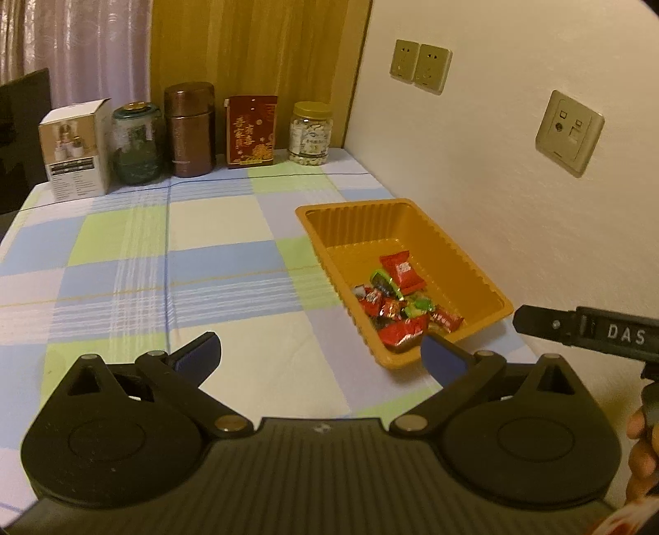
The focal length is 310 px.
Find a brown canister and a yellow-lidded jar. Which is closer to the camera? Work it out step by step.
Brown canister: pixel (190, 130), depth ≈ 53.9 cm
Yellow-lidded jar: pixel (310, 134), depth ≈ 64.9 cm
Depths: 53.9 < 64.9
Closer: brown canister
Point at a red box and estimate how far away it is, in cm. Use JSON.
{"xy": [251, 132], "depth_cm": 60.1}
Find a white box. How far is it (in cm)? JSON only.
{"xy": [76, 150], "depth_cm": 42.5}
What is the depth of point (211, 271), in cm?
41.1
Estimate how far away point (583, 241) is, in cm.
28.3
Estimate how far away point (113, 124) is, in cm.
46.4
